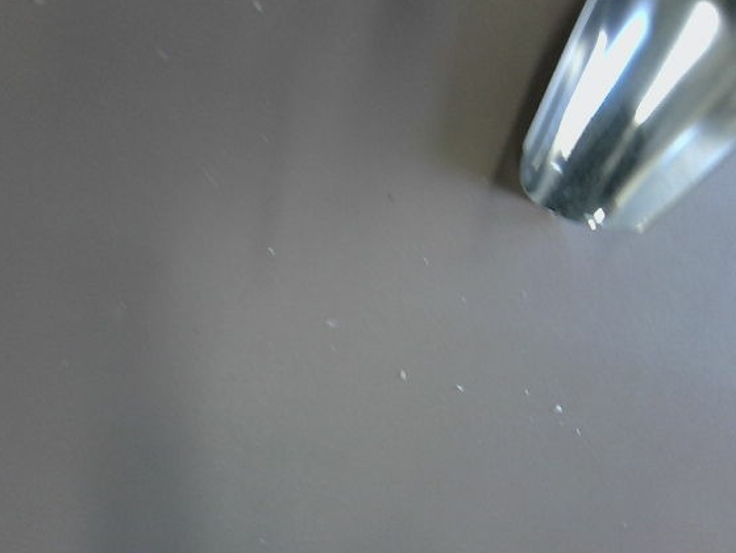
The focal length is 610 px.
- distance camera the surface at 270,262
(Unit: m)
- ~0.266 m
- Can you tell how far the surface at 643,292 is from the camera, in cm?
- ~29.6 cm
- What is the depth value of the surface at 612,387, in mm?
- ~304 mm
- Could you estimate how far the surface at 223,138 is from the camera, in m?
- ~0.253 m
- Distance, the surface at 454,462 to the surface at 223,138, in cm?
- ~18.7 cm
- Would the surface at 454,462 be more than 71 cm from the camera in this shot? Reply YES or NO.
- NO
